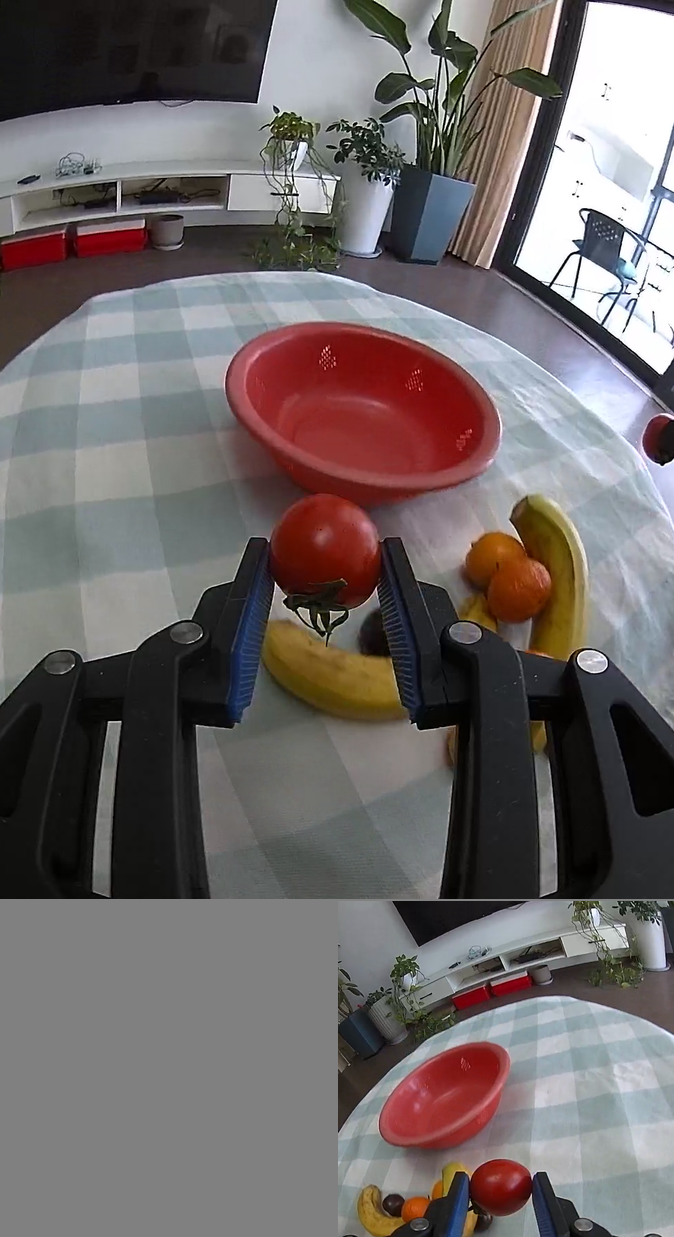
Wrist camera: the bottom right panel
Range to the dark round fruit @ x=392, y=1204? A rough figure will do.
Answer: approx. 228 millimeters
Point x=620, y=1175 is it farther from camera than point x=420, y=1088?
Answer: no
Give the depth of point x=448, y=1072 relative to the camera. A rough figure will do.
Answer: approx. 389 millimeters
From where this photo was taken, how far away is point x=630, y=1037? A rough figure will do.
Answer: approx. 339 millimeters
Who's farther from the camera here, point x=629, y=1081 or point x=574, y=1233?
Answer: point x=629, y=1081
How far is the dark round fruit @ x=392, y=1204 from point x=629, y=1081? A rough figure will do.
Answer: approx. 322 millimeters
